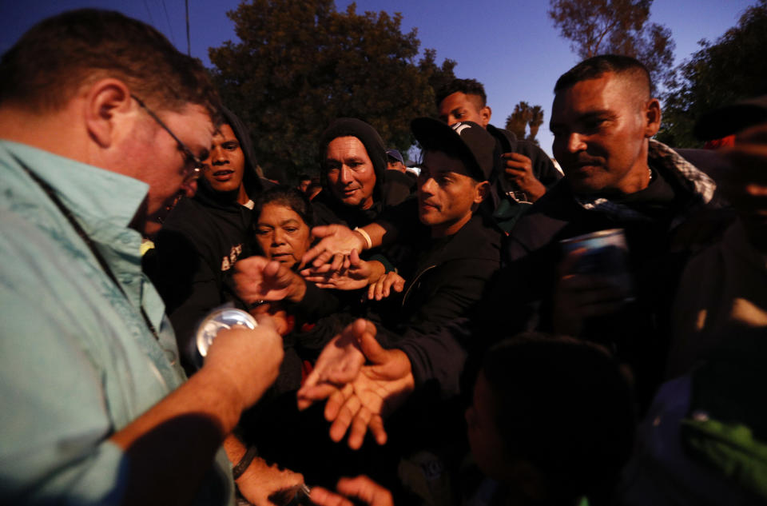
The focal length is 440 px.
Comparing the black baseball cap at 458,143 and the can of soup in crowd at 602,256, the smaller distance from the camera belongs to the can of soup in crowd.
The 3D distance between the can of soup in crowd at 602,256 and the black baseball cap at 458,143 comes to 20 in.
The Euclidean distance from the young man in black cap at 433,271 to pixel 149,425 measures 22 in.
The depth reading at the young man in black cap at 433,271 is 34 in.
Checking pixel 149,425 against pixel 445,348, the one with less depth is pixel 149,425.
